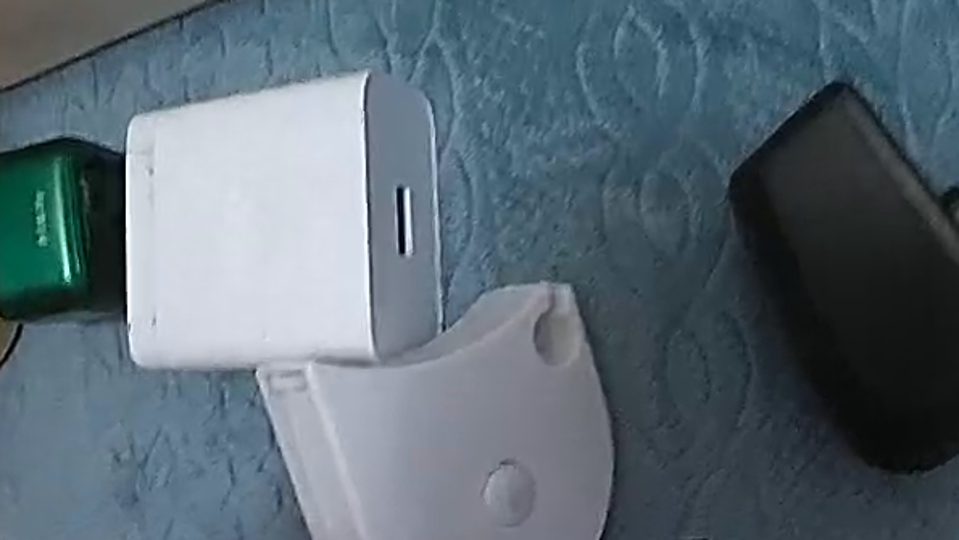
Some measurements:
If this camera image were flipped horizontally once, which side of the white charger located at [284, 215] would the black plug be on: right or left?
Left
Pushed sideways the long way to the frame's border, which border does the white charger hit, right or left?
Right
